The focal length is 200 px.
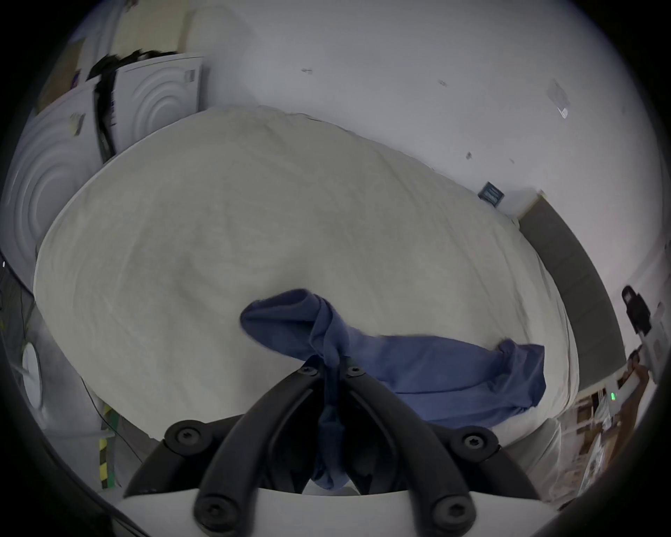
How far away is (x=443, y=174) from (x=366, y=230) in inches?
37.30

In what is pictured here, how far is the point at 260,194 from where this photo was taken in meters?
0.36

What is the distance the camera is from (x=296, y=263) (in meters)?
0.30

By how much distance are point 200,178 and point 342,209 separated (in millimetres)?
329

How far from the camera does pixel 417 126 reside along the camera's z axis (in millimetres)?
810

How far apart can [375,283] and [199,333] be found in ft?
0.88

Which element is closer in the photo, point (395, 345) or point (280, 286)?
point (395, 345)

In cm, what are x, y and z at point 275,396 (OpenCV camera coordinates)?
(-2.4, 5.1, 6.7)

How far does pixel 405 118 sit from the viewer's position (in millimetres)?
790

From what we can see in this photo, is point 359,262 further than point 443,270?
No

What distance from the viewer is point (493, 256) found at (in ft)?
1.76

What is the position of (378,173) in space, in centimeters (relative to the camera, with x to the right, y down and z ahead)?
(13.7, -30.8, 58.5)

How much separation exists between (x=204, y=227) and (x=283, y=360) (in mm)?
248

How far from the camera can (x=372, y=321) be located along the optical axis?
0.28 meters

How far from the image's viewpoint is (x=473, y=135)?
75.0cm

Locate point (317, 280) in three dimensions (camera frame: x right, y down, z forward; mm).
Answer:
(-26, 16, 294)

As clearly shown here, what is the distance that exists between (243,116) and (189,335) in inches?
35.44

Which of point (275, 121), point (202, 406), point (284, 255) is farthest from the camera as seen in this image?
point (275, 121)

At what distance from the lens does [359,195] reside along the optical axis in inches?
18.01

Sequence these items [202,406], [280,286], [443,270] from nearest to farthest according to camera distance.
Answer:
1. [202,406]
2. [280,286]
3. [443,270]

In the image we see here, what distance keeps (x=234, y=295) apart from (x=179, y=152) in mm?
499

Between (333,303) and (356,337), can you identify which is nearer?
(356,337)

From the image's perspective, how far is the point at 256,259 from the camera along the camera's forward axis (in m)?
0.28
